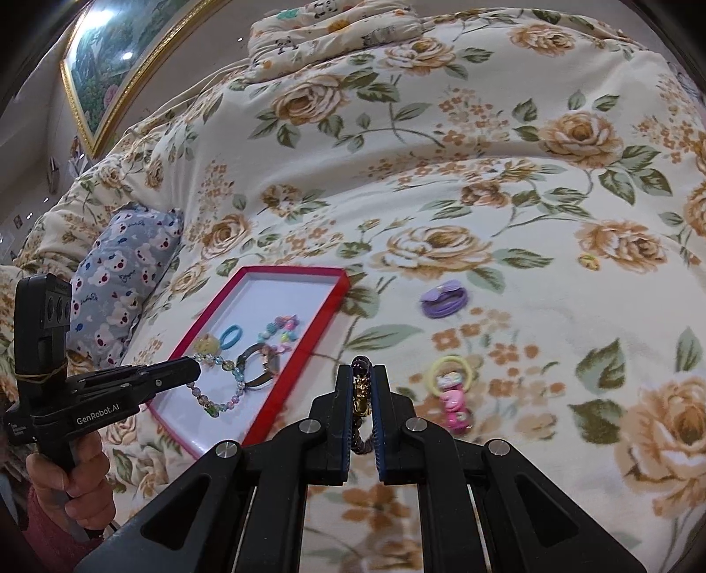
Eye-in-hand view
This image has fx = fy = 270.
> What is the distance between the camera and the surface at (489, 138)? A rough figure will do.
It's roughly 16 inches from the lens.
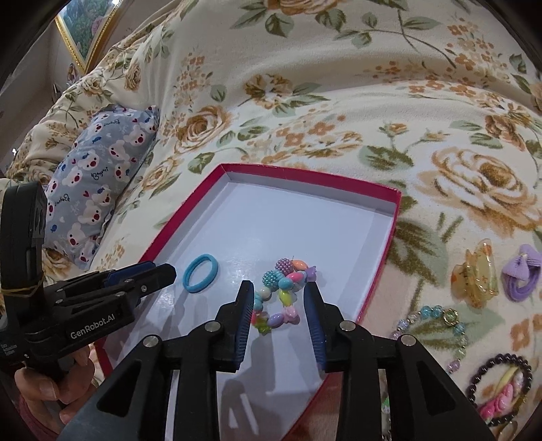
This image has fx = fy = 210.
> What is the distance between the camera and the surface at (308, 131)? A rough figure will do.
It's roughly 11 inches from the lens.
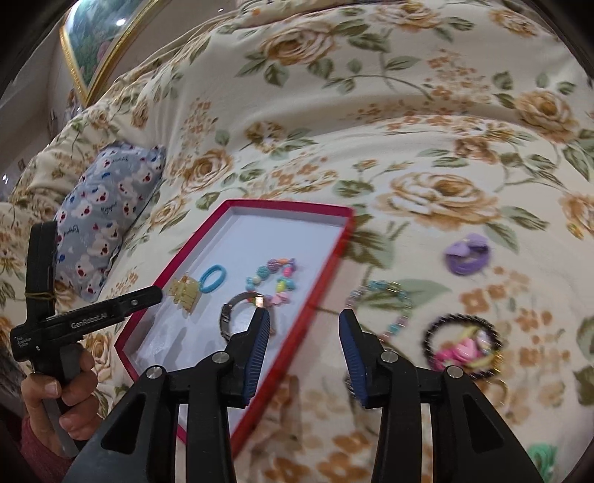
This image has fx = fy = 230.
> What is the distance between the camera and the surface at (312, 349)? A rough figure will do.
It's roughly 7 inches from the lens.
